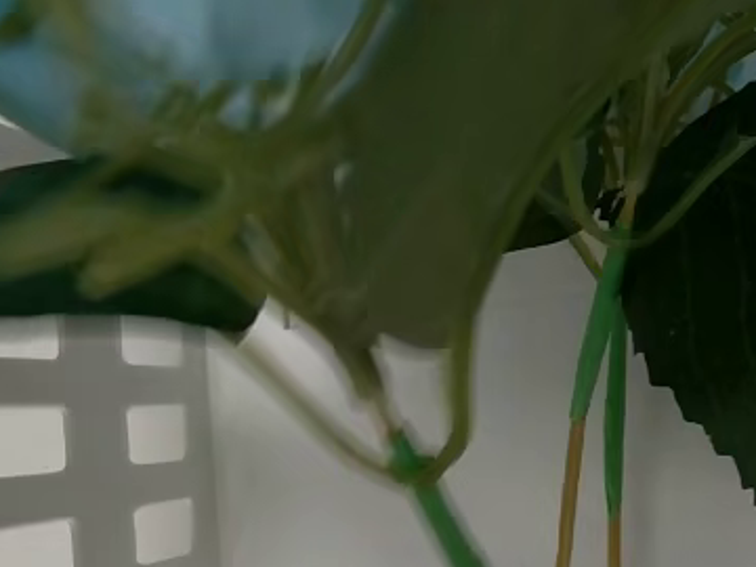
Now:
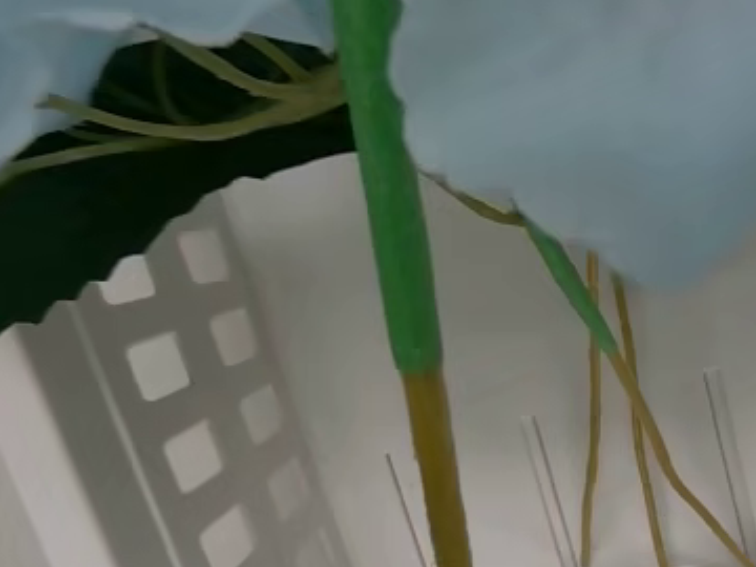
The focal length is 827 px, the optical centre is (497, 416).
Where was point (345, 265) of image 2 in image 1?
[316, 475]
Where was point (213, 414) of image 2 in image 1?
out of view
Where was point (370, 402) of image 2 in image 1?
out of view
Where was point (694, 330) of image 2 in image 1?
out of view
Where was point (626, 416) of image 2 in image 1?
out of view
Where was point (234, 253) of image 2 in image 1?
[200, 433]
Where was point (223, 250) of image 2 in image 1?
[186, 429]
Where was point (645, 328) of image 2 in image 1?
out of view
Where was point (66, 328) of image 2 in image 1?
out of view
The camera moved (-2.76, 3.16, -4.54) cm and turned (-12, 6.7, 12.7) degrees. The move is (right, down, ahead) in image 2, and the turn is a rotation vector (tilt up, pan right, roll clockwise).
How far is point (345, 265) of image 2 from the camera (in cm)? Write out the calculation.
In image 1: (316, 475)
Lens distortion: small
Corrected for the turn = (316, 475) rotated by (12, -6.7, -12.7) degrees = (210, 352)
Shift in x = 210 - 345 = -135 px
Pixels from centre = 210 - 497 = -287 px
Depth = (focal length * move right - pixels from centre * move ahead) / shift = (827 * (-2.76) - (-287) * (-4.54)) / (-135) = (-2282.52 - 1302.98) / (-135) = -3585.5 / (-135) = 26.6 cm
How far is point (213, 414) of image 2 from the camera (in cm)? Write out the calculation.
In image 1: out of view, so can't triangulate
Depth: about 23.4 cm
